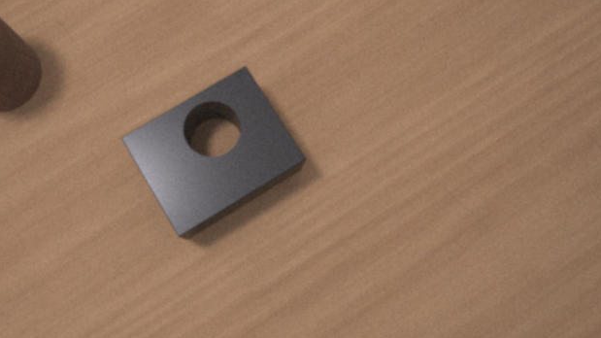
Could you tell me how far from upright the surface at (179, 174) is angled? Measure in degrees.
About 90°.
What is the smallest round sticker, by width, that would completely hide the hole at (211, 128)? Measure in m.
About 0.029 metres.
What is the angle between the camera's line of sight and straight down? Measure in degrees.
About 12°.
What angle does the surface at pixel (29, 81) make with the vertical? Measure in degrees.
About 0°.
